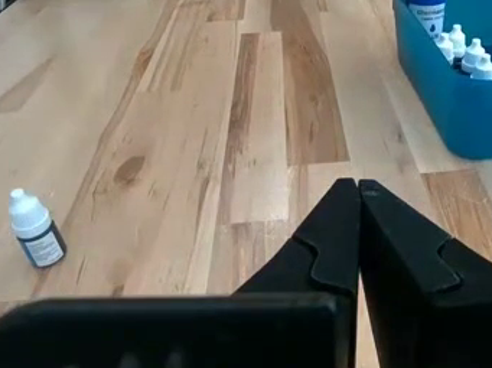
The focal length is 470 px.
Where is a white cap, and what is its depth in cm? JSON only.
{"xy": [31, 218], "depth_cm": 24.4}
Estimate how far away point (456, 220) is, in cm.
27.6
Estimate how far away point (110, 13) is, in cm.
58.7
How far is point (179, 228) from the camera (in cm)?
28.0
